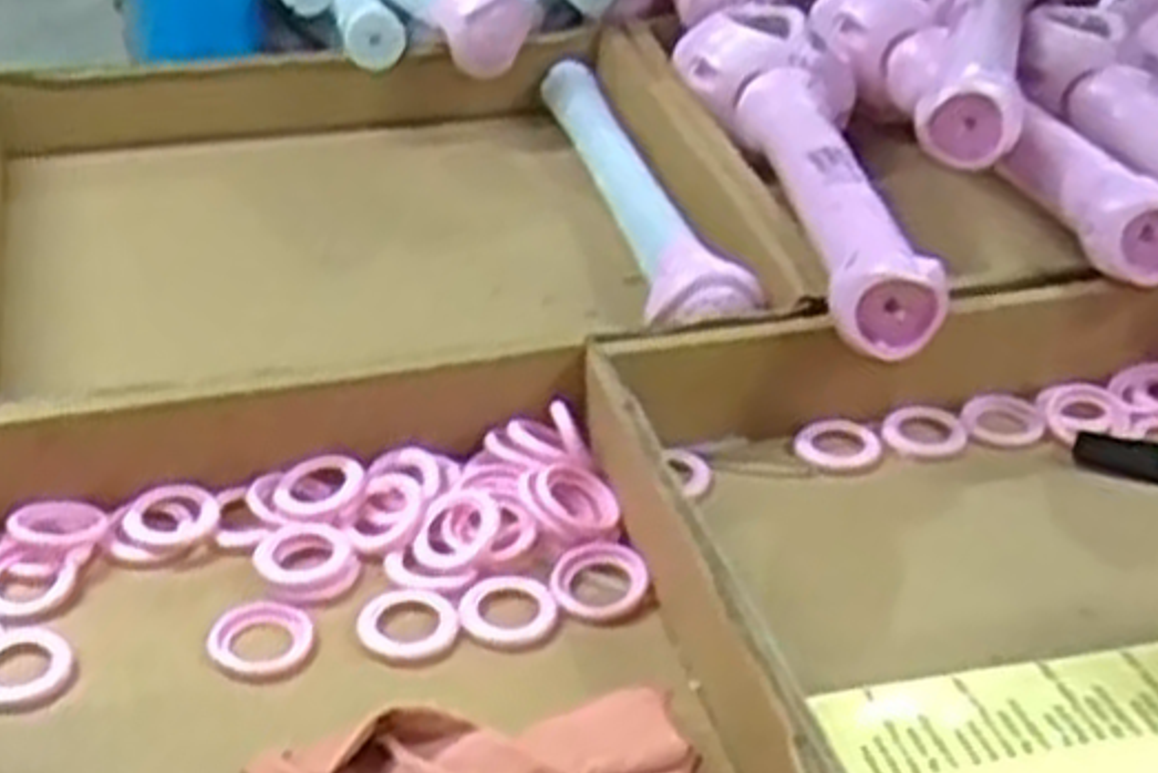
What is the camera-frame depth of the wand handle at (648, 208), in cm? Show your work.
Opposite edges: (549, 69), (746, 316)
Physical size across the line of sight ~ 16.4 cm
Size in pixels = sqrt((746 - 549)**2 + (316 - 69)**2) = 316 px
Focal length ~ 1640 px
Distance from the camera = focal length * physical size / size in pixels = 1640 * 16.4 / 316 = 85.1 cm
